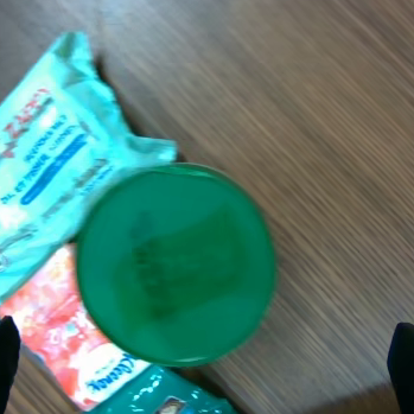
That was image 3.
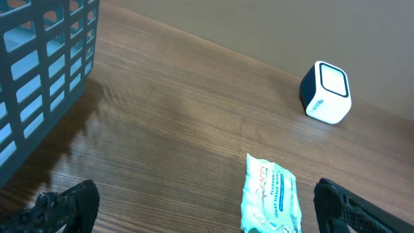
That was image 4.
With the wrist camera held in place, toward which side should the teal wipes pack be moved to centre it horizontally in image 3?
right

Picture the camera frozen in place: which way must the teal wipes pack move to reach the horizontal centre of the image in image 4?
left

